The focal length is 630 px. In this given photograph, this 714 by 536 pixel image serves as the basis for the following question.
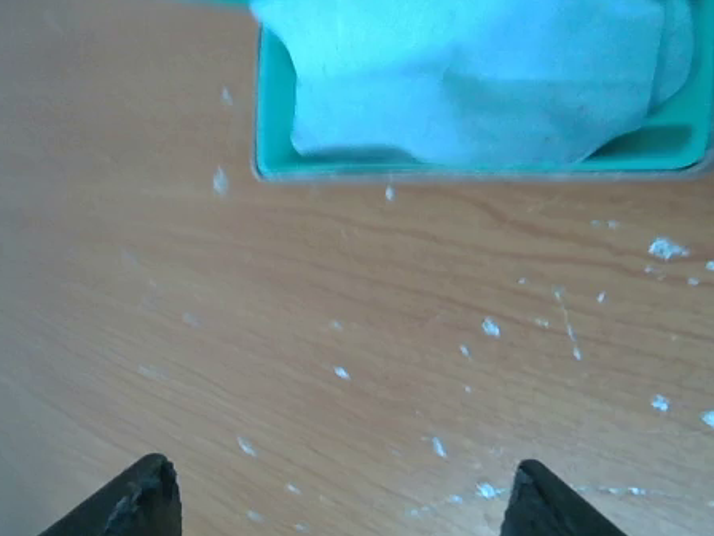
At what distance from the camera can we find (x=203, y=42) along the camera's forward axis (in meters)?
0.293

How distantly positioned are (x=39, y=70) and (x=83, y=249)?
0.457ft

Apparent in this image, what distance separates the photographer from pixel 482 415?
20.0 cm

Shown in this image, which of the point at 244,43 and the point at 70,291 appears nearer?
the point at 244,43

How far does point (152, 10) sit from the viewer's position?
322 millimetres

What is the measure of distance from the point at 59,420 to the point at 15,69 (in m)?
0.257

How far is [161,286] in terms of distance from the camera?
32.2 cm

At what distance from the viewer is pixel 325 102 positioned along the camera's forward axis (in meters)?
0.233

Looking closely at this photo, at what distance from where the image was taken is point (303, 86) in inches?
9.46

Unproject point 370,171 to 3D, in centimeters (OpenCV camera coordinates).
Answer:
(0.4, -3.2, 20.8)

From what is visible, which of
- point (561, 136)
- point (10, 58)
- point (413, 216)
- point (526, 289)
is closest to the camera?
point (561, 136)

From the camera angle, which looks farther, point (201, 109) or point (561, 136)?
point (201, 109)

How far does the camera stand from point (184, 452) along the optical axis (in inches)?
12.31

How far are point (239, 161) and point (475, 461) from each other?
0.527 ft

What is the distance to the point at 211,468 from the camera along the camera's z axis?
11.71 inches

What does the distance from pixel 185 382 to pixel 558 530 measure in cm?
26.1

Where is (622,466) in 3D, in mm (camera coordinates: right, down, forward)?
(72, 54, 172)

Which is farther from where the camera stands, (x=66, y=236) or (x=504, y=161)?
(x=66, y=236)

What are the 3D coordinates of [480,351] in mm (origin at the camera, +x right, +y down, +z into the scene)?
(39, 27, 200)

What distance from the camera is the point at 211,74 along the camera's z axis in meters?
0.289

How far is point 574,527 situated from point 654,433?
0.110m

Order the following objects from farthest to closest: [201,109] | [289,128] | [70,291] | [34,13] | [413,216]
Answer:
[34,13]
[70,291]
[201,109]
[289,128]
[413,216]

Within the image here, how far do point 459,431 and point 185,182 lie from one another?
0.182 m
